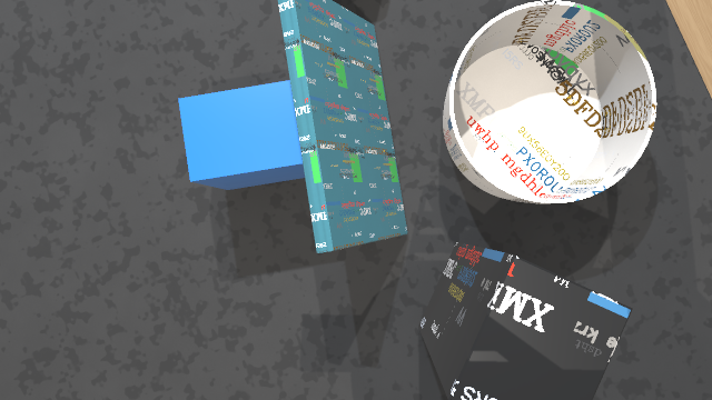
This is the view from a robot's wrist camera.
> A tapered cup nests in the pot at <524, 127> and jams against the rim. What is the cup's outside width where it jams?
0.104 m.
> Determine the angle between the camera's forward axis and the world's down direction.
3 deg.
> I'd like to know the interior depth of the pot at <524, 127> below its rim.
0.058 m.
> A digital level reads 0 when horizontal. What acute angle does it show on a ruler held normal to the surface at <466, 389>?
90 deg.
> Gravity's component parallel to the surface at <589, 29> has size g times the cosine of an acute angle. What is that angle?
2 deg.
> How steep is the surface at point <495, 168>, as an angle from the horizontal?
0 deg.
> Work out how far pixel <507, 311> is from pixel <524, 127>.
0.180 m.
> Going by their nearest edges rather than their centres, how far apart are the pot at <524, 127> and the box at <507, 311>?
0.033 m.
